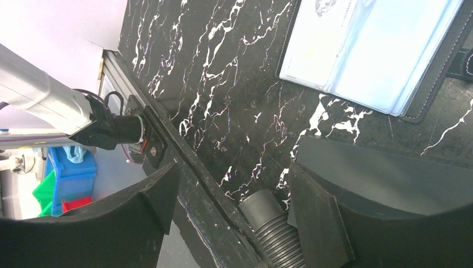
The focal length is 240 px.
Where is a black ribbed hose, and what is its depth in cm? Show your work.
Position in the image: (265, 214)
Opposite edges: (259, 240), (289, 225)
Span in pixels = √((289 − 259)² + (240 − 225)²) = 34 px
Physical span ≈ 3.8 cm
Distance from the camera = focal length × physical span ÷ span in pixels = 240 × 3.8 ÷ 34 = 26.8 cm
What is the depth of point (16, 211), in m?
2.142
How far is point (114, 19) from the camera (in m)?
0.651
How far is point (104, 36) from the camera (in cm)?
66.8
